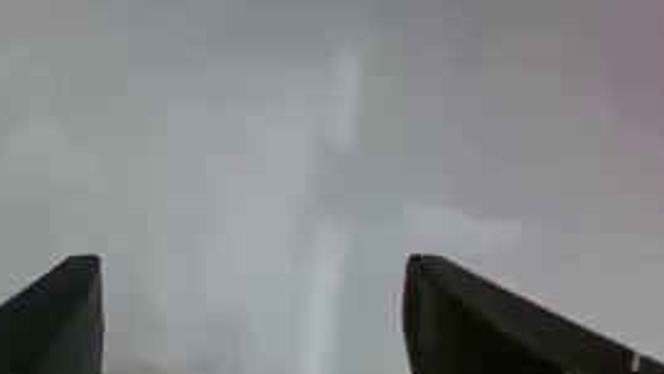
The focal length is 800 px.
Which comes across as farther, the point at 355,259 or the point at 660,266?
the point at 660,266

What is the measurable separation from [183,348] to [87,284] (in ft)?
0.432

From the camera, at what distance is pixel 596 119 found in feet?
0.909

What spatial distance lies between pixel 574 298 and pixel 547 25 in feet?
0.296

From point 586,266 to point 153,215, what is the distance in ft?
0.432

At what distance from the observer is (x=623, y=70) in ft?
0.937

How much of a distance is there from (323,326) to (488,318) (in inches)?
5.82

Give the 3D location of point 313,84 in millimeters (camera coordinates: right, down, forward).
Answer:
(-7, -32, 253)

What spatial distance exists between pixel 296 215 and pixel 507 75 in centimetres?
8.6

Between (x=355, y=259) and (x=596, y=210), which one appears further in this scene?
(x=596, y=210)

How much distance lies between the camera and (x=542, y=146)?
26.9 centimetres

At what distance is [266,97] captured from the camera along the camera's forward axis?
0.248 meters

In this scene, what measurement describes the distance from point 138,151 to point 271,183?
0.041 meters

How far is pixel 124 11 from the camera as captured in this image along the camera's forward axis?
24.2 cm

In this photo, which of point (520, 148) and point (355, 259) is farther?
point (520, 148)

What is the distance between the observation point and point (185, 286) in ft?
0.738

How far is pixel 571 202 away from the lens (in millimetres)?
266

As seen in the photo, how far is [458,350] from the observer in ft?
0.305

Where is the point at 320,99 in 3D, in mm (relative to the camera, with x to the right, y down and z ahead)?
(-4, -27, 252)

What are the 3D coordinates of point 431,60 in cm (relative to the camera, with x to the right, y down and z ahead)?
(3.0, -4.1, 26.7)

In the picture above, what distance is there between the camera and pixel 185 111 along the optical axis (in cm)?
23.9
